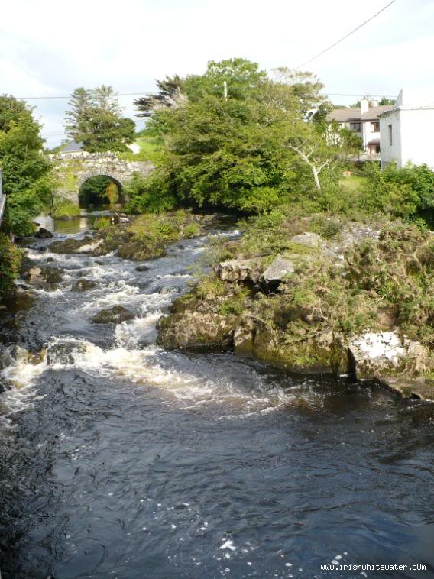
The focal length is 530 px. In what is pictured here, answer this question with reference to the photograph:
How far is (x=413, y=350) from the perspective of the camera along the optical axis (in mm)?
13836

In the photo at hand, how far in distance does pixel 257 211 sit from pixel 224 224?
2442 mm

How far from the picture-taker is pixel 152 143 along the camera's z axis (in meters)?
61.9

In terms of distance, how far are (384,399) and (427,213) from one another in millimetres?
16935

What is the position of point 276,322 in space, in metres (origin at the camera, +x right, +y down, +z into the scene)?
(1.78, 0.99, 15.84)

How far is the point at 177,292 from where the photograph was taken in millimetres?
21188

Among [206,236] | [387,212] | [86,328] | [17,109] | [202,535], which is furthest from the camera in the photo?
[17,109]

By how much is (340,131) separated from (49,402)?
40.8 metres

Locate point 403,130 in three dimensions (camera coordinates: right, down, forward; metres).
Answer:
(11.55, -9.85, 32.91)

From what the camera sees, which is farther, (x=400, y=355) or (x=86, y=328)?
(x=86, y=328)

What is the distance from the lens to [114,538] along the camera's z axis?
8.55 m

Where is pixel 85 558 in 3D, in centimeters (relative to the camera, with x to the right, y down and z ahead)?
(-202, 412, 815)

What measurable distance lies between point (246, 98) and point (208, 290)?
2518 centimetres

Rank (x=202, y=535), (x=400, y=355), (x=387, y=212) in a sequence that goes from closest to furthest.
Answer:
(x=202, y=535)
(x=400, y=355)
(x=387, y=212)

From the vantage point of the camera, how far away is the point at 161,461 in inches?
420

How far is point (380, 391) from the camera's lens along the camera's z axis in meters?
13.3

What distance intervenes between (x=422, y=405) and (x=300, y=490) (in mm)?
4539

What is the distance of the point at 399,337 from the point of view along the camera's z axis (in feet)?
46.6

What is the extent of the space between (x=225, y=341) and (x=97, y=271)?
1060 centimetres

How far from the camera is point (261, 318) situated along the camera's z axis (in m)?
16.0

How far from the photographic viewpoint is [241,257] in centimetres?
2022

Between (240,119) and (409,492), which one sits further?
(240,119)
